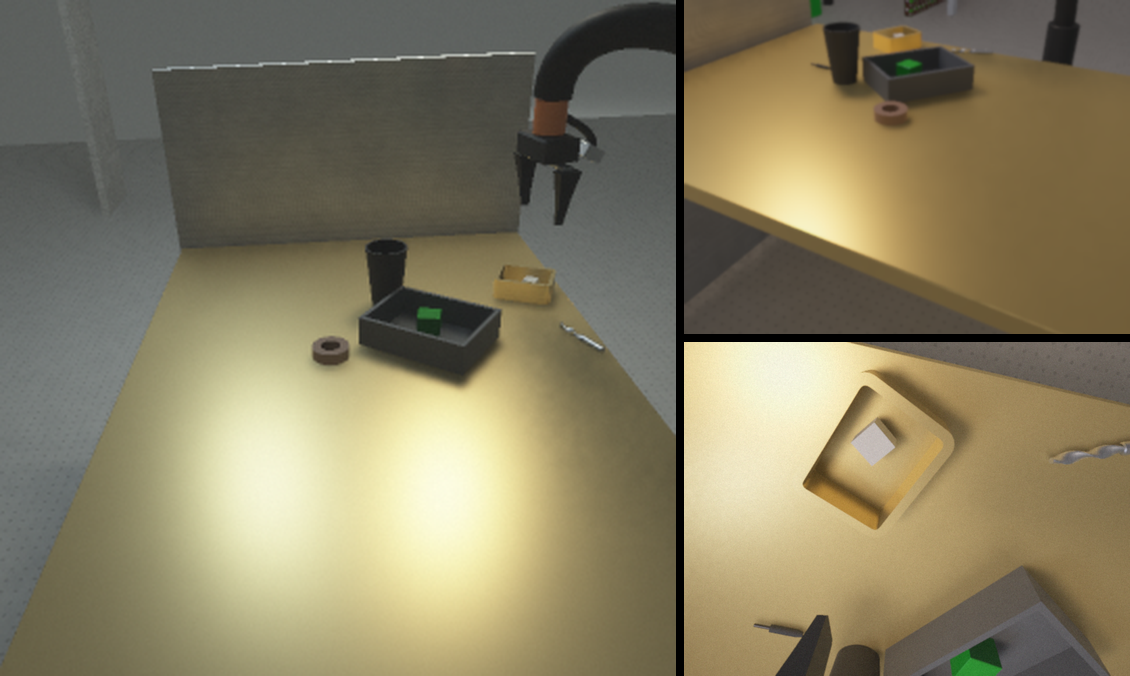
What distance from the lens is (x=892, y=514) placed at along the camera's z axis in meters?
0.240

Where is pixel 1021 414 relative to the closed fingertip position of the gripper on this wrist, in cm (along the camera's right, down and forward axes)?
(6.2, -11.6, 13.4)

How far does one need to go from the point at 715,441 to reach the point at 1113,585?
40.1 cm

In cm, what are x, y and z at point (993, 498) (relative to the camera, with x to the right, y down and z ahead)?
(7.8, -1.0, 27.5)

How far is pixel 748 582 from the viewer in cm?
32.0

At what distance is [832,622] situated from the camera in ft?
1.134

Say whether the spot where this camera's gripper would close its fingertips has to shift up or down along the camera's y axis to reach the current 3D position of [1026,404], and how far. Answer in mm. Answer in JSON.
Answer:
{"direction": "up", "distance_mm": 123}

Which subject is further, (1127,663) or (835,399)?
(1127,663)

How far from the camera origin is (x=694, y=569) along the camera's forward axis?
314 millimetres

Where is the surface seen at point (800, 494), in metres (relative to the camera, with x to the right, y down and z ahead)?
(-0.081, -0.011, 0.233)

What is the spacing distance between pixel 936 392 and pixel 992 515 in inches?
4.76

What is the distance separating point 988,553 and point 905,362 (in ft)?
0.618

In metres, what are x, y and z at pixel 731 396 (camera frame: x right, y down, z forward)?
(-0.136, -0.087, 0.238)

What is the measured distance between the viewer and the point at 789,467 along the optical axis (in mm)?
263

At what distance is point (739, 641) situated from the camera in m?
0.361

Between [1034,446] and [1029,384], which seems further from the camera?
[1034,446]

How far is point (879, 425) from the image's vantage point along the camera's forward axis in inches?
8.98

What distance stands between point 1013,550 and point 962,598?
0.077 meters

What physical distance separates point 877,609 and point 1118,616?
265 millimetres

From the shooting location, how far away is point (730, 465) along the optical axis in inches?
10.35

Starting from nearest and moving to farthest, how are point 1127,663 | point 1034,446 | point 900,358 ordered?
point 900,358 → point 1034,446 → point 1127,663

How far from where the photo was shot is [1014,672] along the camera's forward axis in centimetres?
37.7

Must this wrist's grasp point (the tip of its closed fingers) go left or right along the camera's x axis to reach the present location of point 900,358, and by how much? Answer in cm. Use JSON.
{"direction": "left", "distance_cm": 3.2}

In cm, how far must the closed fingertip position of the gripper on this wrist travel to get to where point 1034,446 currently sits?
18.9

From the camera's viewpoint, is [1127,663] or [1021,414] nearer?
[1021,414]

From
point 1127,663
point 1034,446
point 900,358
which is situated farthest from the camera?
point 1127,663

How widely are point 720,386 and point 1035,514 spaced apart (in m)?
0.282
